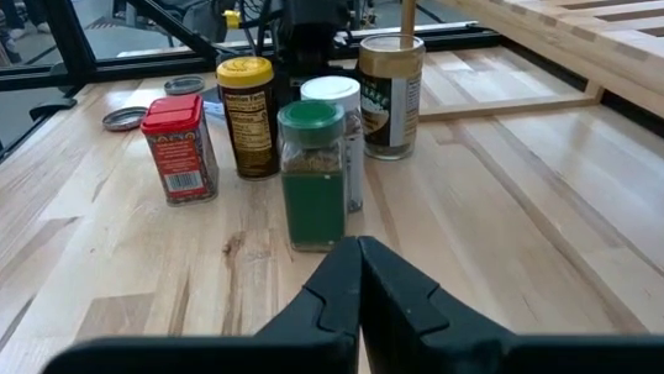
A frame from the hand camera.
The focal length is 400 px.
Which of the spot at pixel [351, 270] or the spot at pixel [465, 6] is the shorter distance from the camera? spot at pixel [351, 270]
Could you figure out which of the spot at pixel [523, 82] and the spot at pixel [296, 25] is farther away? spot at pixel [523, 82]
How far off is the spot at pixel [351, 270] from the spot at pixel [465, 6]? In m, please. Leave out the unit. 0.255
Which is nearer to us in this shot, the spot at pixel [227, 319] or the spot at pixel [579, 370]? spot at pixel [579, 370]
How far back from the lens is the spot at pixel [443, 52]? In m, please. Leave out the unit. 0.694
